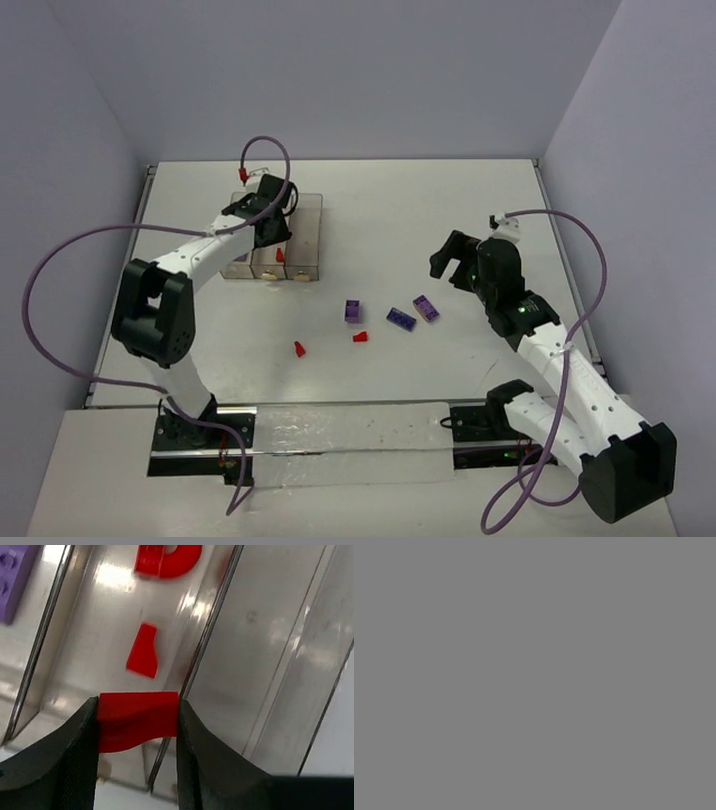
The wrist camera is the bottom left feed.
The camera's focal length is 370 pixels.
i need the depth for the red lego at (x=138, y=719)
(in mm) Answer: Roughly 138 mm.
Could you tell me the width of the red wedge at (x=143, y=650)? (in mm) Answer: Around 16 mm across.
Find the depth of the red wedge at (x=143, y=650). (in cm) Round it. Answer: Its depth is about 23 cm.
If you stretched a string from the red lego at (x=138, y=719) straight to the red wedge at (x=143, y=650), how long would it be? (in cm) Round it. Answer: Straight line: 10 cm.
